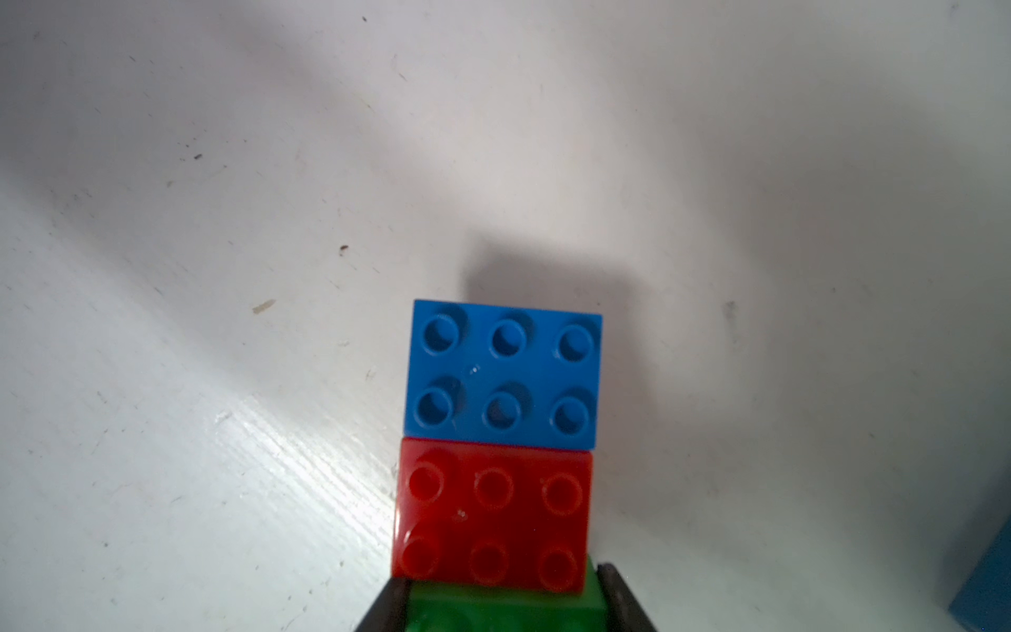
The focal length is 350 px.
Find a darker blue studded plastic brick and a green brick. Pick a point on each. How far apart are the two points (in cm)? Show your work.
Darker blue studded plastic brick: at (503, 376), depth ~ 7.7 cm
Green brick: at (444, 606), depth ~ 7.2 cm
Offset across the image ~ 4.4 cm
Depth offset = 7.7 - 7.2 = 0.5 cm
Distance = sqrt(offset across the image**2 + depth offset**2) = sqrt(4.4**2 + 0.5**2) = 4.4 cm
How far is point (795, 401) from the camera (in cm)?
12.2
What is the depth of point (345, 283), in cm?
11.2
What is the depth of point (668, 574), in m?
0.13
